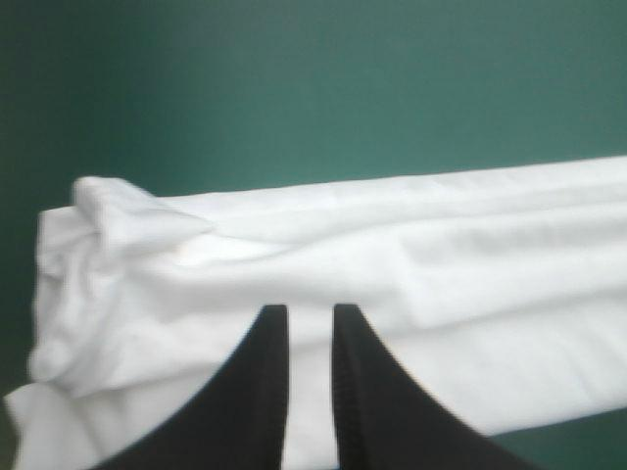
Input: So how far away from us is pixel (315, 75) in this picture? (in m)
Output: Looks like 0.315 m.
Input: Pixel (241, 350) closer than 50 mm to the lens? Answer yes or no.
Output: no
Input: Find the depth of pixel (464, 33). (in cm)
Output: About 33.8 cm from the camera.
